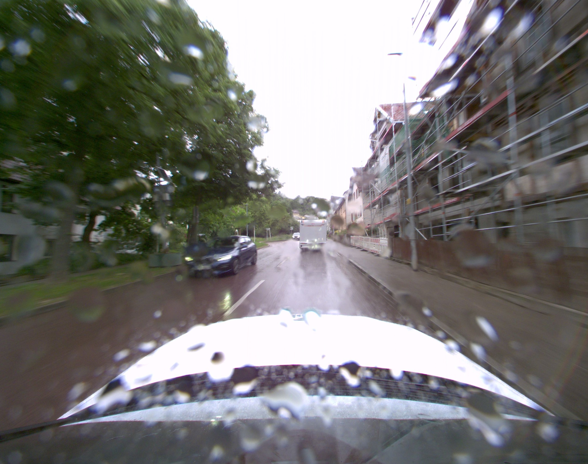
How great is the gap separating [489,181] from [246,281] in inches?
317

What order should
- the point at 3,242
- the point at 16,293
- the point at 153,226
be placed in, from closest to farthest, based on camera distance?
1. the point at 16,293
2. the point at 3,242
3. the point at 153,226

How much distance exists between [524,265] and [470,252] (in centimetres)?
132

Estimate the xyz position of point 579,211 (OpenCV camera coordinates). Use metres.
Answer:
(6.87, -0.45, 5.38)

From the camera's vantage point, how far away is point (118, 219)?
1543 centimetres

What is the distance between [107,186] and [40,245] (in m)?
8.05

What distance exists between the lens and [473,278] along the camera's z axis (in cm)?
525

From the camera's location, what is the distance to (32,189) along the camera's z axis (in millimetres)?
9114

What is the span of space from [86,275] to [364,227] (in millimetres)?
24689

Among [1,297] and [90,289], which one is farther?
[90,289]

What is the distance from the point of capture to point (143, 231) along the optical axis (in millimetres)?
16508

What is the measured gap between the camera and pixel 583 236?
534cm

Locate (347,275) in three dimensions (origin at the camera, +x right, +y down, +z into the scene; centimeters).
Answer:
(173, 155, 766)

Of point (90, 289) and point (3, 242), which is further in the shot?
point (3, 242)

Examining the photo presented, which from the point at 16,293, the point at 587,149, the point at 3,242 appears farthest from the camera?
the point at 3,242

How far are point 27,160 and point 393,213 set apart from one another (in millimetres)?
18223

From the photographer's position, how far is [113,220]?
594 inches

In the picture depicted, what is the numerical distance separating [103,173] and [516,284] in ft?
47.3

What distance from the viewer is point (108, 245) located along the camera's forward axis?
522 inches

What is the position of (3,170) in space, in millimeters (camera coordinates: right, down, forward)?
(-7242, -1463, 5416)

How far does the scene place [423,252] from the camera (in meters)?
7.59

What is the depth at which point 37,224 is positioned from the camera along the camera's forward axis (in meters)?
13.4

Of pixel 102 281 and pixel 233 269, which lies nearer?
pixel 102 281
